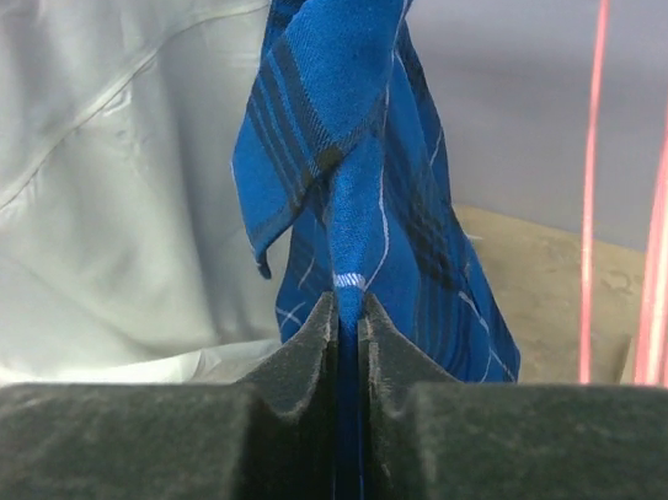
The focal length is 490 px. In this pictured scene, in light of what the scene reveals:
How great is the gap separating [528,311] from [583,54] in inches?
11.73

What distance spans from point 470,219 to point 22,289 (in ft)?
1.79

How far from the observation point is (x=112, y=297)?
1.165 feet

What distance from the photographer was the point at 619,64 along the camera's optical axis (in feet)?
1.51

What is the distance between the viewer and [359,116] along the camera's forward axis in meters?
0.13

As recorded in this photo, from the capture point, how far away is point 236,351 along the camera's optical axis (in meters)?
0.44

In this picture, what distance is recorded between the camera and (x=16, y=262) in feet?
0.99

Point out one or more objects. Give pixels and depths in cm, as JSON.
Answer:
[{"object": "shirt", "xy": [357, 134], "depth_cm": 13.5}]

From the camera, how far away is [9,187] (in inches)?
11.13

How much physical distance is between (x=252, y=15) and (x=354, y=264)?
0.968ft

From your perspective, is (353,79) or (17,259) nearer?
(353,79)

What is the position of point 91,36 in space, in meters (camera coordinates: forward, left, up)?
(0.292, 0.145, 0.128)

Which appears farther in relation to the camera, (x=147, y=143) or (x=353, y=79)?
(x=147, y=143)

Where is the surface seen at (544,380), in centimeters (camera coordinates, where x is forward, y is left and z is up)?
(54.0, -24.0, -14.9)

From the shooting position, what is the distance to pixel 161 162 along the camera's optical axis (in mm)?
345

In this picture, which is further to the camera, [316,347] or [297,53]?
[297,53]

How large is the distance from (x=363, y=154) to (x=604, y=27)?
0.42m

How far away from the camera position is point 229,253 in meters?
0.45
